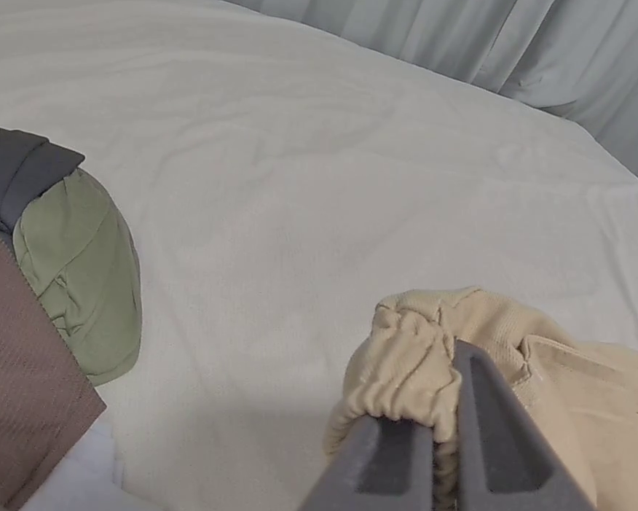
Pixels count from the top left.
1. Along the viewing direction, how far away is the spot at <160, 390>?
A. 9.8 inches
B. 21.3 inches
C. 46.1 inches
A
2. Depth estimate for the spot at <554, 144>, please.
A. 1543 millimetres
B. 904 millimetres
B
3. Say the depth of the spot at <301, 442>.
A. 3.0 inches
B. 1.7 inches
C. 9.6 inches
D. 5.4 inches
C
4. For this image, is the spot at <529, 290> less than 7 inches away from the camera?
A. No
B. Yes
A
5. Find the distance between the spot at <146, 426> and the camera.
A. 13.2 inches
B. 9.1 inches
B
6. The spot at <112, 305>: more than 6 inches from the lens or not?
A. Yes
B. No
A
